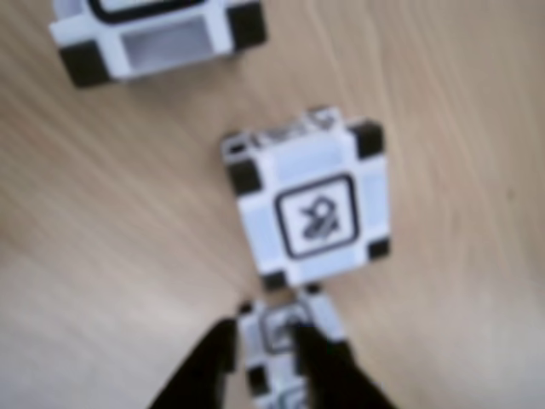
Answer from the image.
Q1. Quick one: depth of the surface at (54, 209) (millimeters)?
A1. 130 millimeters

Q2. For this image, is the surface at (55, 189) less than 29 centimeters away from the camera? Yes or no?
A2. Yes

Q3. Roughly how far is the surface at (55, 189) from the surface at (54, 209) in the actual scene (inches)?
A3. 0.6 inches

